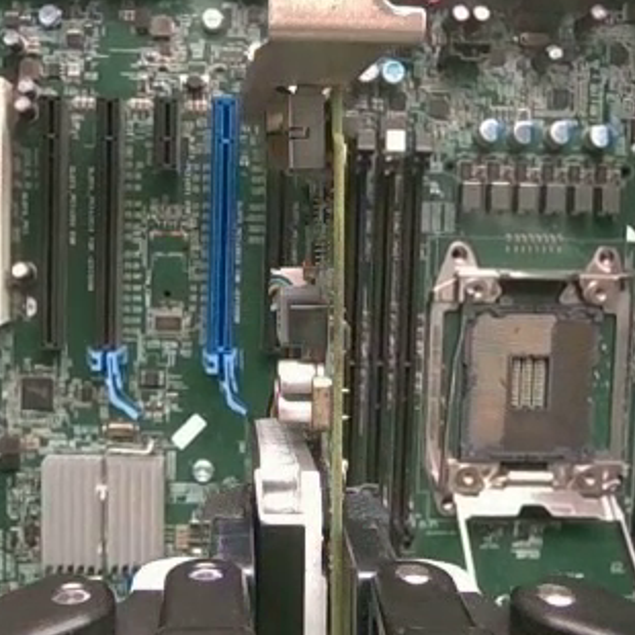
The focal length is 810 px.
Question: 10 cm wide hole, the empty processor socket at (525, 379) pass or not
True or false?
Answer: True

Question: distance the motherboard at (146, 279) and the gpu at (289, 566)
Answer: 17.2 cm

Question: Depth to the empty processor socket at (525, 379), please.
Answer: 30.0 cm

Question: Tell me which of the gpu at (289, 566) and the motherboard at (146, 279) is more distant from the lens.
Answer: The motherboard

